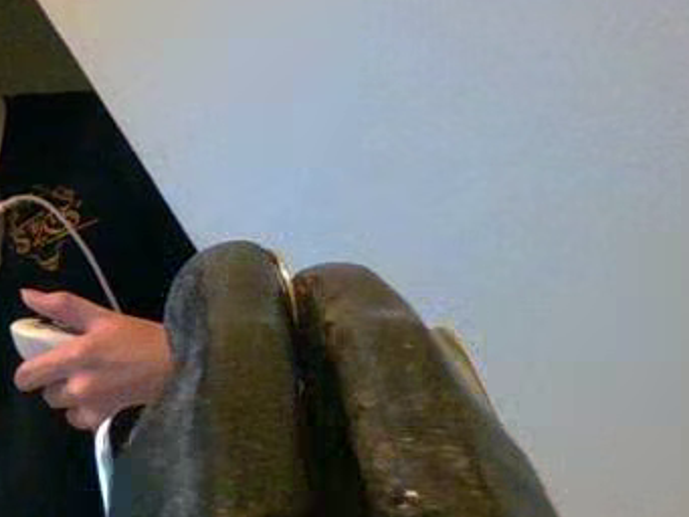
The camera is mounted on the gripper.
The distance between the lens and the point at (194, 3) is 0.500m.
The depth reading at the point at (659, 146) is 0.463m.
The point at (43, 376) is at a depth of 0.616m.
